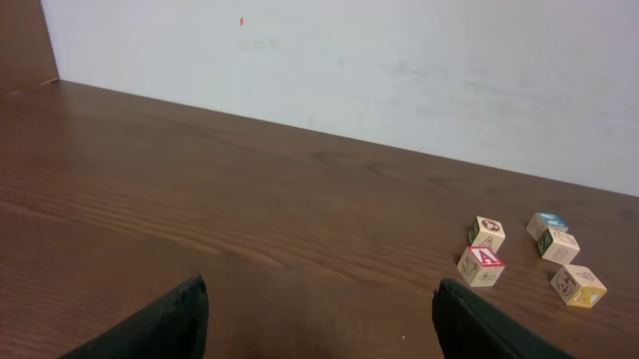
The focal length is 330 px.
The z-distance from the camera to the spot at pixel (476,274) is 32.9cm.
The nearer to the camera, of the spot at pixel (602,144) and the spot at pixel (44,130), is the spot at pixel (44,130).
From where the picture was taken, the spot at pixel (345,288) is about 30.8cm away.
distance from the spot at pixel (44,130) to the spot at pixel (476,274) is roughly 58.7cm
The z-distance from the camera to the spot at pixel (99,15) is 54.4cm.
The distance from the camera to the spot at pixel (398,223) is 40.9cm.
